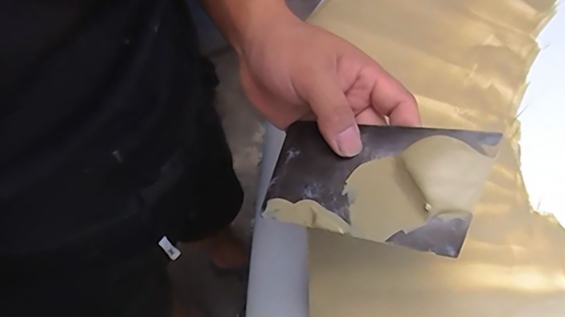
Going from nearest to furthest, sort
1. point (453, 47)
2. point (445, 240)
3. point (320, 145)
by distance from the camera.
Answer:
point (445, 240)
point (320, 145)
point (453, 47)

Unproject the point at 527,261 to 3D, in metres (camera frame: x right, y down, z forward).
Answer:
(0.170, 0.072, 0.308)

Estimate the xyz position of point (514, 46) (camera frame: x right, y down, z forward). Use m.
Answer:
(0.206, -0.099, 0.392)

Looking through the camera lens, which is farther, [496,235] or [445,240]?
[496,235]

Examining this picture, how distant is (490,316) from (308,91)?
19.5cm

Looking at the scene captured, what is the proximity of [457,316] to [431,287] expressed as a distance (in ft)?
0.082

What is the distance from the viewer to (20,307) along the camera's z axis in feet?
1.515

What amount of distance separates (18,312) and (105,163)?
29.2 cm

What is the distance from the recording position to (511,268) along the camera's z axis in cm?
30.9

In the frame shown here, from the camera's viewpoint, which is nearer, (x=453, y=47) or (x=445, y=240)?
(x=445, y=240)

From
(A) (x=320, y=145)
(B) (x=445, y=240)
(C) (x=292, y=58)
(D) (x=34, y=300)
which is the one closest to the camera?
(B) (x=445, y=240)

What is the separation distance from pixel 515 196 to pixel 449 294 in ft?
0.293

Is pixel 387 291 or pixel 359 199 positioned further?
pixel 387 291

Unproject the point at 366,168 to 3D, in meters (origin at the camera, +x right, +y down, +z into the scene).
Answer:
(0.052, 0.006, 0.272)

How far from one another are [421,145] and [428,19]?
0.794 feet

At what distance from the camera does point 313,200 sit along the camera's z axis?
0.280m

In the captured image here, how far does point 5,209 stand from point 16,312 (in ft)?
0.882

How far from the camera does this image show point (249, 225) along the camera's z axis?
1.228 m

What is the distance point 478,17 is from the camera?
1.394ft

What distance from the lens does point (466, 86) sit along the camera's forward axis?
1.274 ft

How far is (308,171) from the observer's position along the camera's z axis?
29.2 cm

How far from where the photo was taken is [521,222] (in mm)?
321

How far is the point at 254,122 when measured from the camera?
1397 millimetres
